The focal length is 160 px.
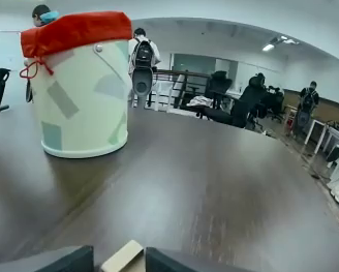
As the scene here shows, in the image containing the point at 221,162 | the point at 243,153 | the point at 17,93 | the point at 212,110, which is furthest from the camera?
the point at 17,93

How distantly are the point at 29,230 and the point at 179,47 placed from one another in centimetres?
712.8

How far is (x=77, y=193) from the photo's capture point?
15.2cm

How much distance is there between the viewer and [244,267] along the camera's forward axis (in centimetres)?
11.3

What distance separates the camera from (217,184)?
226 millimetres

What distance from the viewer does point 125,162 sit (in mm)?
235

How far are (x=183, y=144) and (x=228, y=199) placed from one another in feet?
0.539

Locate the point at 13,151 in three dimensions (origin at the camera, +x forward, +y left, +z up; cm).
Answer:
(20.8, 29.9, -1.4)

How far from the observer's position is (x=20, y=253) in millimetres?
65

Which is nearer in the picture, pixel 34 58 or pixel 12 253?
pixel 12 253

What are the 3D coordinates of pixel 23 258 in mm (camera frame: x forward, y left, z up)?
(64, 115, -97)

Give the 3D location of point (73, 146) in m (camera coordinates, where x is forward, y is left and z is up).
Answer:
(0.211, 0.145, -0.011)

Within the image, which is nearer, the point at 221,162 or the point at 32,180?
the point at 32,180

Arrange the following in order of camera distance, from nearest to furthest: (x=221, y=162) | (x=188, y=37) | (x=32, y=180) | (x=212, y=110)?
(x=32, y=180) < (x=221, y=162) < (x=212, y=110) < (x=188, y=37)

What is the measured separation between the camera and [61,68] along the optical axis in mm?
171

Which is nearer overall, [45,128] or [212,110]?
[45,128]

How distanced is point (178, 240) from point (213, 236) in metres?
0.038

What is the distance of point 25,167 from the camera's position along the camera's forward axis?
17.4cm

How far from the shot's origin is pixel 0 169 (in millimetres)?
153

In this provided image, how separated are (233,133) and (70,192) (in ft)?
1.516

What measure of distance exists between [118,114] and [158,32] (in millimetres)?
7179

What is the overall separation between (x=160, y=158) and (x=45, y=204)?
0.625 feet

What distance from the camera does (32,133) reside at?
0.985ft
